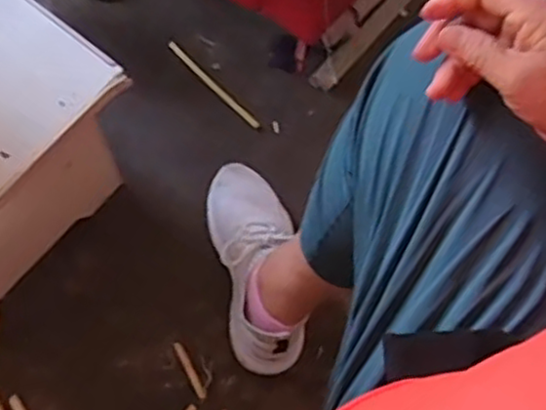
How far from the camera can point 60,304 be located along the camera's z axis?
33.79 inches

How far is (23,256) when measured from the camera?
2.742 feet

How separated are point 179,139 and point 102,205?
0.467 feet

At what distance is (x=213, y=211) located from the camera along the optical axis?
2.876 feet

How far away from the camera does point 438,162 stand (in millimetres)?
475

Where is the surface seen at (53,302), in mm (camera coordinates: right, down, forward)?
(-268, 119, 857)

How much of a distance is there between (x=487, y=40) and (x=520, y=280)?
161 millimetres

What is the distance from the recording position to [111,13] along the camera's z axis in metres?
1.00

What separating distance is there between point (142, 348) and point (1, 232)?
213mm

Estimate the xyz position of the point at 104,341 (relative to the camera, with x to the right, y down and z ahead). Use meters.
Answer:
(-0.204, 0.166, 0.852)

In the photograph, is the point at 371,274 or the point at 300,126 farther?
the point at 300,126

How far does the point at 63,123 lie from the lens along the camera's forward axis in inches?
27.15

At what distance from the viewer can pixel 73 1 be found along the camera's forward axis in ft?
3.34

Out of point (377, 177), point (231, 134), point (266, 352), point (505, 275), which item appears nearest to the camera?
point (505, 275)

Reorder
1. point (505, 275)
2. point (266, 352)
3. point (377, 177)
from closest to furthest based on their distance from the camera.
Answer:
point (505, 275), point (377, 177), point (266, 352)

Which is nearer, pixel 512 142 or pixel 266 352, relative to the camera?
pixel 512 142

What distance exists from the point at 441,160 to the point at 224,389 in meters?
0.48

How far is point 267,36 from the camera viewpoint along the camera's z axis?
1.01 m

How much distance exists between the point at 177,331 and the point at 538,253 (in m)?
0.51

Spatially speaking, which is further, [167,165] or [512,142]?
[167,165]

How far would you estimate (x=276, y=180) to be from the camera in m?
0.96

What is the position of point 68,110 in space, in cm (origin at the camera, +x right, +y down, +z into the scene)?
(-20.0, -9.2, 69.3)

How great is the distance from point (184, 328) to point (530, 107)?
0.56 meters
